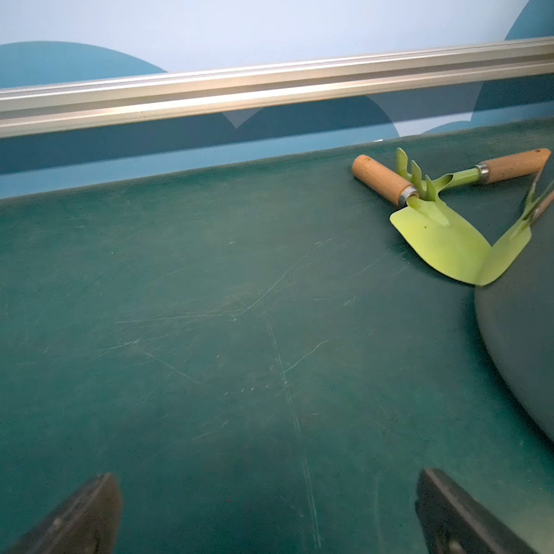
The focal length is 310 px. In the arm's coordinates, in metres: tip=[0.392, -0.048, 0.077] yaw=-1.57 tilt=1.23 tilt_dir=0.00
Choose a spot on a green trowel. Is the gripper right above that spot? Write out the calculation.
Green trowel: at (450, 245)
Where the gripper would land: (272, 512)
Offset right in the picture ≈ 0.151 m
Offset up in the picture ≈ 0.173 m
Picture right, in the arm's axes = (cos(yaw), sin(yaw)) = (cos(-1.57), sin(-1.57)) = (0.001, -1.000)
Picture up, in the arm's axes = (-sin(yaw), cos(yaw)) = (1.000, 0.001)
Move = offset right × picture right + offset up × picture up = 0.151 × (0.001, -1.000) + 0.173 × (1.000, 0.001) = (0.173, -0.151) m
Target = tip + move = (0.392, -0.048) + (0.173, -0.151) = (0.565, -0.199) m
Length of the move = √(0.173² + (-0.151)²) = 0.230 m
Lined up (within 0.02 m)? 0.230 ≥ 0.02, so no
